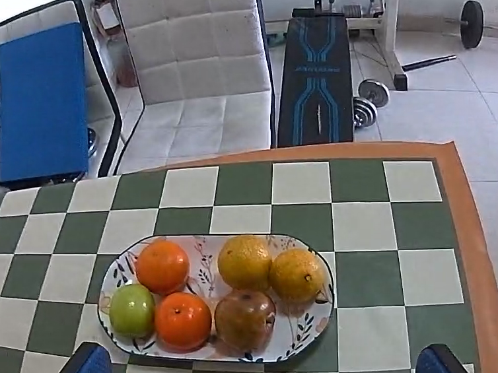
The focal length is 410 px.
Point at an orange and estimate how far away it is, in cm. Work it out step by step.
Pixel: (160, 267)
Edge pixels: (144, 248), (181, 286)
Size in pixels = √((181 - 144)² + (286 - 248)²) = 53 px
Physical size ≈ 6.2 cm
Distance = focal length × physical size / size in pixels = 410 × 6.2 / 53 = 48.0 cm
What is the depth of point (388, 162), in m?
0.565
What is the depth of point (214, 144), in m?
1.061
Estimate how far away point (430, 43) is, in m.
2.006
